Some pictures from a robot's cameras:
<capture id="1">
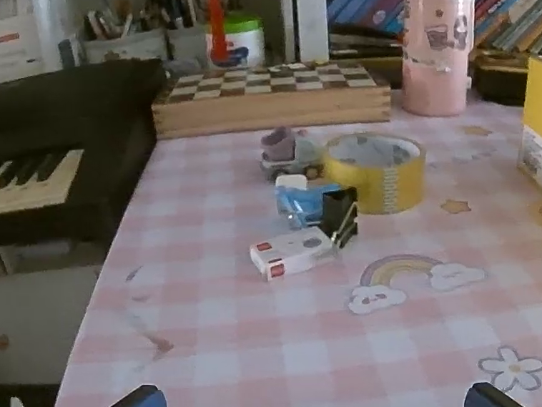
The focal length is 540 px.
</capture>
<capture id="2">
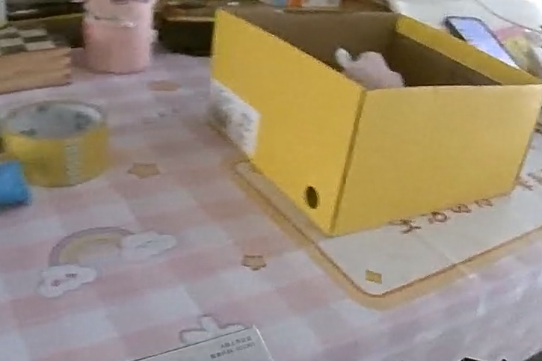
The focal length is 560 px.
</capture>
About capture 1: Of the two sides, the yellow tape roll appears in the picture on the right.
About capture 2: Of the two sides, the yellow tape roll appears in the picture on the left.
